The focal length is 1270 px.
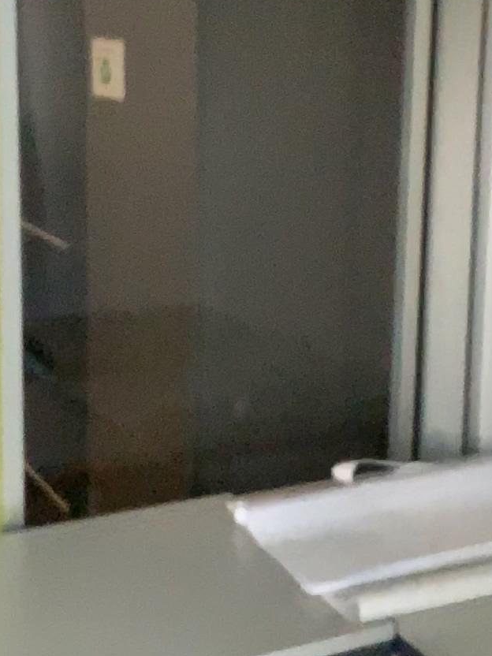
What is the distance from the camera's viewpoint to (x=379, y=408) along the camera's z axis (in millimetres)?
3011

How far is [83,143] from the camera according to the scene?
3231mm

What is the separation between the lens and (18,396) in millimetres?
2743

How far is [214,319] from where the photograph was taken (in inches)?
108

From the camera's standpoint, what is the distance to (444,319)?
2938 mm

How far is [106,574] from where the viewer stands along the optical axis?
2154 millimetres

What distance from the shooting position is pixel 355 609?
2.01m

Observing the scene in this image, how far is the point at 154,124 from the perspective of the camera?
2821 mm

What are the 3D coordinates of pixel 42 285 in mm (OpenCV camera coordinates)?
(-536, -117, 3387)

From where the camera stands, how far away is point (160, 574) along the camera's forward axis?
2.15 m

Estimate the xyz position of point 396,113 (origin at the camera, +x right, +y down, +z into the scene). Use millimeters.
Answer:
(335, -477, 2782)
